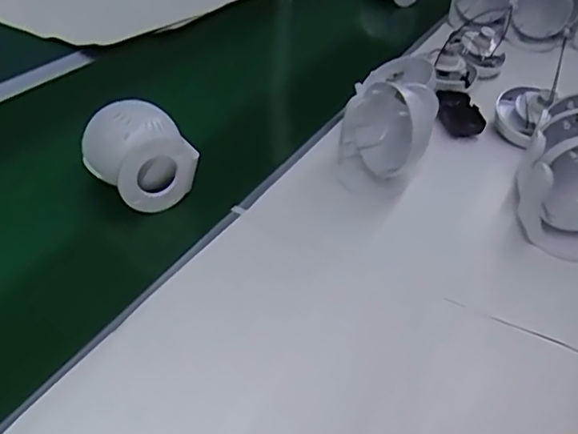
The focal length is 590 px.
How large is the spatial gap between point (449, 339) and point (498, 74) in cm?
57.6

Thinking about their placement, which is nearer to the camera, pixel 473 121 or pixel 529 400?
pixel 529 400

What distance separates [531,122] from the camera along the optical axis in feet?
2.643

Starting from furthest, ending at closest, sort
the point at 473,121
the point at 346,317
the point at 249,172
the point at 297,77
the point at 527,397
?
the point at 249,172 > the point at 297,77 > the point at 473,121 > the point at 346,317 > the point at 527,397

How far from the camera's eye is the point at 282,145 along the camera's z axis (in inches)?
66.75

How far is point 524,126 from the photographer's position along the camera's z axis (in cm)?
81.7

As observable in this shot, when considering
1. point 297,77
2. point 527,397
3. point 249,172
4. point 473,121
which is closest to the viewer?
point 527,397

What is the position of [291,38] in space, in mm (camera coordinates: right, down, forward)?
(5, -451, 1483)

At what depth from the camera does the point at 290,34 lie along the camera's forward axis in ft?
4.839

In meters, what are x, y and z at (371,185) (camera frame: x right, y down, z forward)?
(0.101, -0.038, 0.714)

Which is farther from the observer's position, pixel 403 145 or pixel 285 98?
pixel 285 98

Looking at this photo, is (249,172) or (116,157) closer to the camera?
(116,157)

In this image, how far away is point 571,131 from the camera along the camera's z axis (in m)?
0.661

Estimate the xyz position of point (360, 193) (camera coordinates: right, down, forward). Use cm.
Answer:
(8.6, -2.8, 70.9)

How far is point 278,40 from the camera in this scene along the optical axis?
1.494 metres

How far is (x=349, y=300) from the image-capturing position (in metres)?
0.654

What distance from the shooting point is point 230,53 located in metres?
1.546

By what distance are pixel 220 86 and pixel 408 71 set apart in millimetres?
848

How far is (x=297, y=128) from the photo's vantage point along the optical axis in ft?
5.388

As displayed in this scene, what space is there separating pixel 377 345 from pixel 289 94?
1047 mm

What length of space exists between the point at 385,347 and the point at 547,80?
635mm

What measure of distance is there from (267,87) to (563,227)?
106.2 centimetres

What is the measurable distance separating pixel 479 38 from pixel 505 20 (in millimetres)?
169
